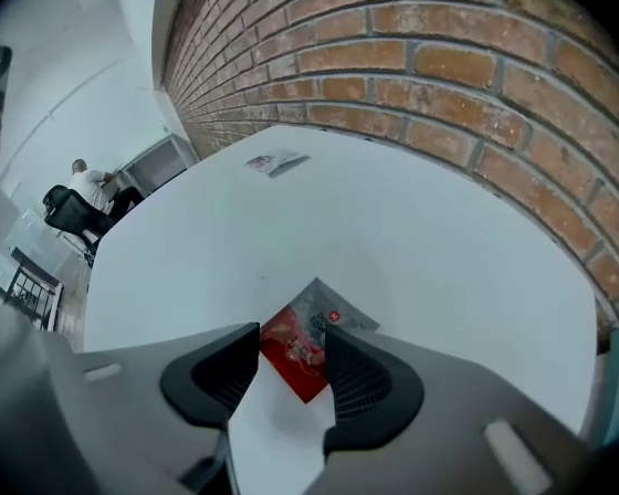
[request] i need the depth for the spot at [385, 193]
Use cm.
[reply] In this image, the depth of the spot at [385, 193] is roughly 19.0 centimeters.
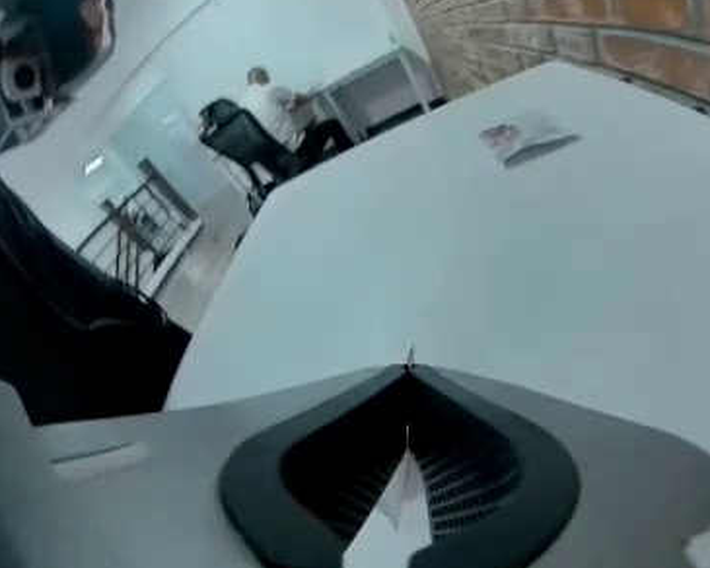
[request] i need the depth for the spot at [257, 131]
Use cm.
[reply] In this image, the depth of the spot at [257, 131] is roughly 156.0 centimeters.
